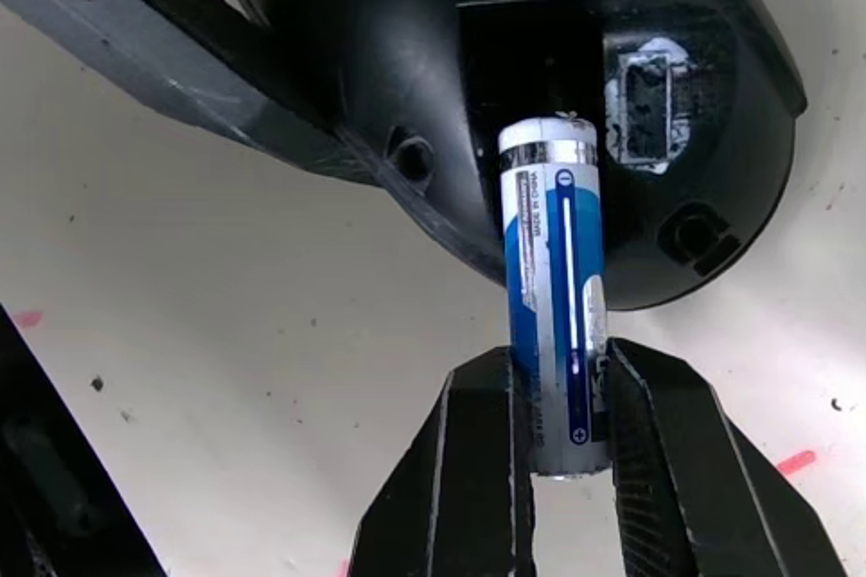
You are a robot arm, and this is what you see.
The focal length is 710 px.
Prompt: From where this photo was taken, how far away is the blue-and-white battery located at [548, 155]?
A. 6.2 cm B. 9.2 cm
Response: B

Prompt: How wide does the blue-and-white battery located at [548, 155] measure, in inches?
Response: 0.5 in

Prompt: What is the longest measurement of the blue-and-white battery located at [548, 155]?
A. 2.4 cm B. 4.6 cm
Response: B

